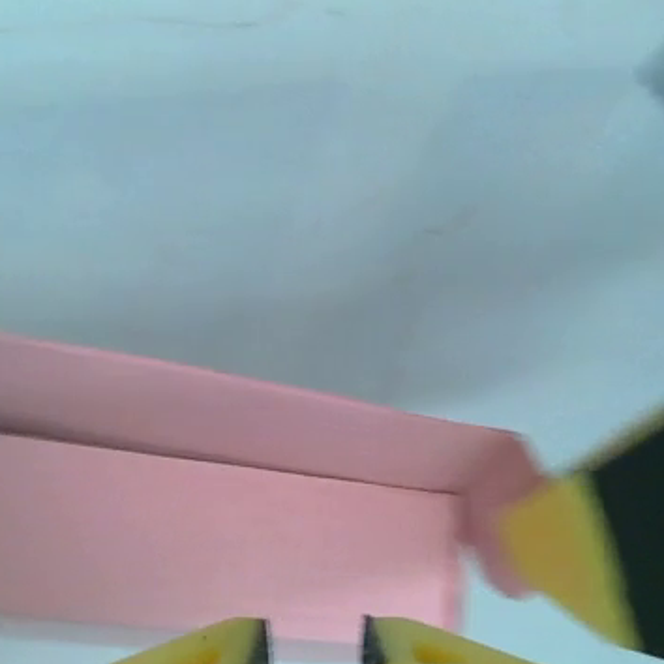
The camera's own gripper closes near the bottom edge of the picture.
How far sideways must you move the gripper to be aligned with the pink box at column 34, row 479, in centimeters? Tell me briefly. Roughly 6.3 centimeters left for the pink box.
How far does the arm still need to advance before the fingertips are even with the pink box, in centimeters? Tell me briefly. The pink box is 7.1 centimeters ahead.
